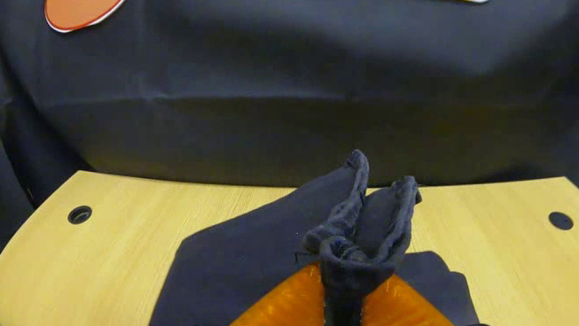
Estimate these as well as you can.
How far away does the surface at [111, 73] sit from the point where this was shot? Depth: 462 millimeters.
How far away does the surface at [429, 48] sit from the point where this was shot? Depth: 296 millimeters.
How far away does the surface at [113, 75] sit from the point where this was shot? Depth: 465 millimeters.
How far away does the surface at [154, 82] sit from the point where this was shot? Depth: 457 millimeters.
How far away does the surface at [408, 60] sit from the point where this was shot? Depth: 319 millimeters.
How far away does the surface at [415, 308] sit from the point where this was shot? Depth: 83 millimeters.
